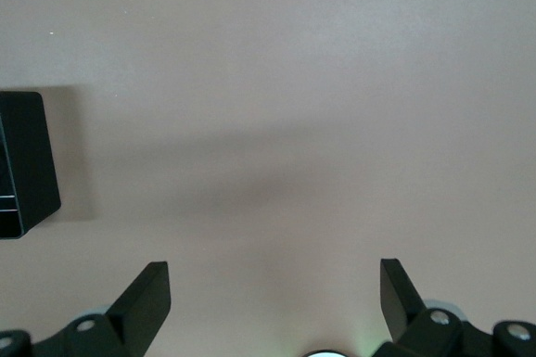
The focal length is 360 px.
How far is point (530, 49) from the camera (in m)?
0.573
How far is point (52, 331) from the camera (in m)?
0.728
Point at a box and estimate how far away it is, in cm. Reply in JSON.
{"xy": [23, 157], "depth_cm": 57.6}
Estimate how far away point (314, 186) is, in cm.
63.8
